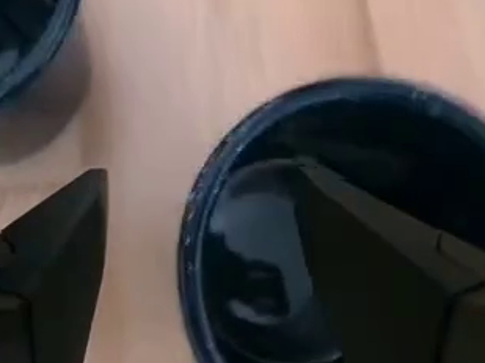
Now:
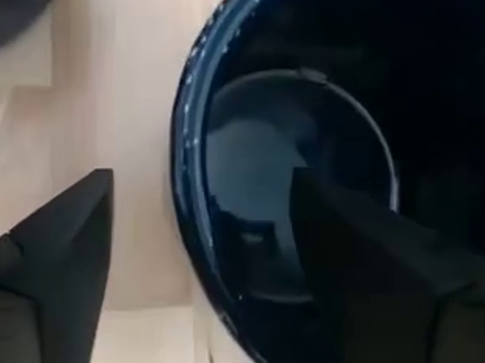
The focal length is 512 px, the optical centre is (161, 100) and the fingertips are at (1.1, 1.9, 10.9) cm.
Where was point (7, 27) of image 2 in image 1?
[43, 135]
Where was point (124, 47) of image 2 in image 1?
[141, 145]
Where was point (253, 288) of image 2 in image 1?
[262, 357]
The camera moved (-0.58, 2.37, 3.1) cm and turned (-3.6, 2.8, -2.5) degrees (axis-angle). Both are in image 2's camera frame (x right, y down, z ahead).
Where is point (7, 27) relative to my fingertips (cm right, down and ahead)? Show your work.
Same point in image 1: (43, 135)
Lens distortion: small
With the camera's turn undone = (43, 135) rotated by (3.6, -2.8, 2.5) degrees = (16, 97)
Shift in y = 97 − 27 = 70 px
Pixels from centre = 97 − 100 = -3 px
Depth = (focal length × move down − pixels from centre × move ahead) ÷ shift = (512 × 2.37 − (-3) × 3.1) ÷ 70 = (1213.44 − (-9.3)) ÷ 70 = 1222.74 ÷ 70 = 17.5 cm
Right of the camera = (x − centre x) × depth ÷ focal length = (7 − 161) × 17.5 ÷ 512 = -5.3 cm
Down from the camera = (y − centre y) × depth ÷ focal length = (27 − 100) × 17.5 ÷ 512 = -2.5 cm
From the fingertips = (right, down, depth) − fingertips = (-5.3, -2.5, 17.5) − (1.1, 1.9, 10.9) = (-6.4, -4.4, 6.6) cm
Between the fingers? no
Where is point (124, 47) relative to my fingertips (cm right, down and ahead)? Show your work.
Same point in image 1: (141, 145)
Lens distortion: small
With the camera's turn undone = (141, 145) rotated by (3.6, -2.8, 2.5) degrees = (115, 111)
Shift in y = 111 − 47 = 64 px
Pixels from centre = 111 − 100 = 11 px
Depth = (focal length × move down − pixels from centre × move ahead) ÷ shift = (512 × 2.37 − 11 × 3.1) ÷ 64 = (1213.44 − 34.1) ÷ 64 = 1179.34 ÷ 64 = 18.4 cm
Right of the camera = (x − centre x) × depth ÷ focal length = (124 − 161) × 18.4 ÷ 512 = -1.3 cm
Down from the camera = (y − centre y) × depth ÷ focal length = (47 − 100) × 18.4 ÷ 512 = -1.9 cm
From the fingertips = (right, down, depth) − fingertips = (-1.3, -1.9, 18.4) − (1.1, 1.9, 10.9) = (-2.4, -3.8, 7.5) cm
Between the fingers? no
